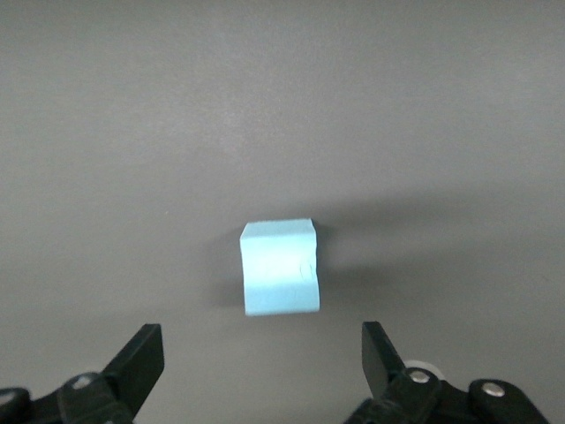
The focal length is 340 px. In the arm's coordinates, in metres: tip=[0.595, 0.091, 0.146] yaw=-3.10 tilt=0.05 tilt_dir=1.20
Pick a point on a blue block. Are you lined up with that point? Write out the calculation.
Blue block: pixel (277, 247)
Going straight down, the gripper lands at: (273, 283)
Error right in the picture ≈ 0.004 m
Error up in the picture ≈ 0.026 m
Picture right, in the arm's axes = (cos(yaw), sin(yaw)) = (cos(-3.10), sin(-3.10)) = (-0.999, -0.042)
Picture up, in the arm's axes = (-sin(yaw), cos(yaw)) = (0.042, -0.999)
Move = error right × picture right + error up × picture up = 0.004 × (-0.999, -0.042) + 0.026 × (0.042, -0.999) = (-0.003, -0.026) m
Target = tip + move = (0.595, 0.091) + (-0.003, -0.026) = (0.592, 0.065) m
Length of the move = √((-0.003)² + (-0.026)²) = 0.026 m
Lined up (within 0.02 m)? 0.026 ≥ 0.02, so no
